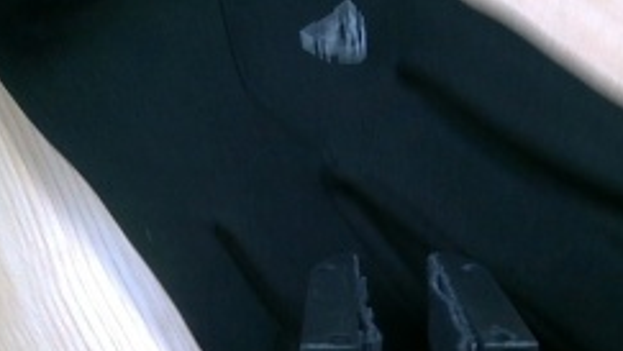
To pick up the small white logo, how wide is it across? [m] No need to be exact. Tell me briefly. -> Best guess: 0.02 metres.
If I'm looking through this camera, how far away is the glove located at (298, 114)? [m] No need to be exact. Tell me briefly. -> Roughly 0.14 metres from the viewpoint.
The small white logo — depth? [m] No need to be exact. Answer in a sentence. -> It's 0.15 metres away.
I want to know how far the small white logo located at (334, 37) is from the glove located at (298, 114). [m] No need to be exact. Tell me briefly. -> 0.03 metres or so.
